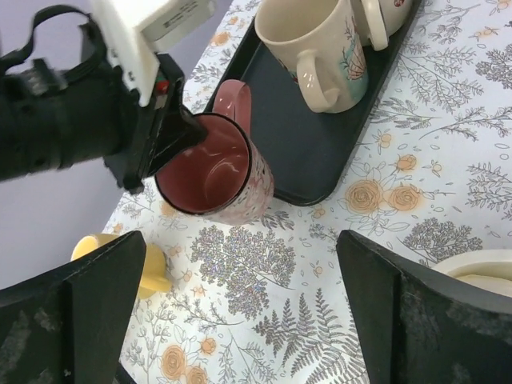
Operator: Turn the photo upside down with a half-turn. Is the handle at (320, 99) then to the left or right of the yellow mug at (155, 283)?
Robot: Left
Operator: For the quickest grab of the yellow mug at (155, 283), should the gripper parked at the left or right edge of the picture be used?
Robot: Left
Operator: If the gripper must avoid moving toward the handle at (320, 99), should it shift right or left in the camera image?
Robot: Left
